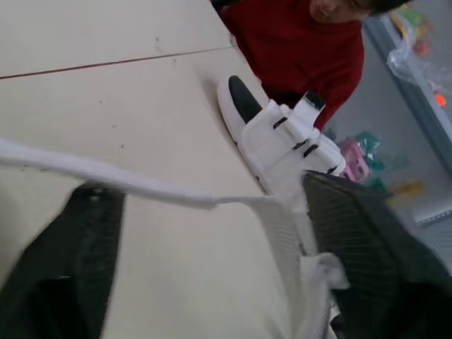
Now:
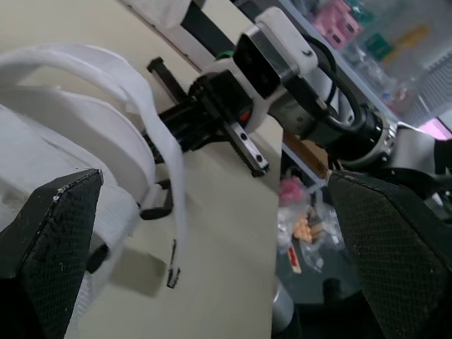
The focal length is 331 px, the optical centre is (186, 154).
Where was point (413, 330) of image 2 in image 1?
on the gripper
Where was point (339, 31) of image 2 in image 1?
[350, 171]
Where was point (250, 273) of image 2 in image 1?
out of view
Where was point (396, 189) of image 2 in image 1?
on the gripper
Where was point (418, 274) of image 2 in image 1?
on the gripper
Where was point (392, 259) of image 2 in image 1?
on the gripper
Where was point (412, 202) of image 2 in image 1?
on the gripper
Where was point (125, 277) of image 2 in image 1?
out of view
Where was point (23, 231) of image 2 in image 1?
on the gripper
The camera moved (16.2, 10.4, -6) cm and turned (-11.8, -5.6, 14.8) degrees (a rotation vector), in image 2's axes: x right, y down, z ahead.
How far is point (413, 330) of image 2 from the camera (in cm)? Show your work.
Match in image 1: it moves with the camera, so can't triangulate
Estimated depth ~ 6.5 cm
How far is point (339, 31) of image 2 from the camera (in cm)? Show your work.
Match in image 1: (350, 171)
Lens distortion: small
Corrected for the turn = (350, 171) rotated by (11.8, 5.6, -14.8) degrees = (387, 51)
Shift in x = 387 - 339 = 48 px
Pixels from centre = 387 - 186 = 201 px
Depth = (focal length * move right - pixels from centre * move ahead) / shift = (331 * 16.2 - 201 * (-6)) / 48 = (5362.2 - (-1206)) / 48 = 6568.2 / 48 = 136.8 cm
